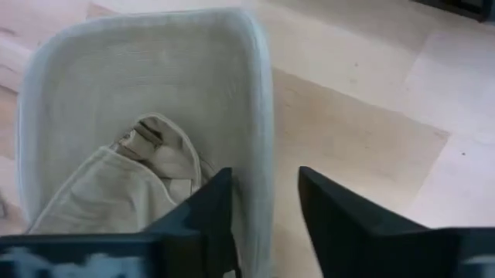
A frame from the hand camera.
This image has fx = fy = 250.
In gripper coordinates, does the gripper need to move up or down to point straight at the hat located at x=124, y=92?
For pointing at the hat located at x=124, y=92, the required vertical shift in the end effector's frame is up.

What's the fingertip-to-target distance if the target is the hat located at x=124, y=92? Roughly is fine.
The hat located at x=124, y=92 sits 11 cm from the gripper's fingertips.

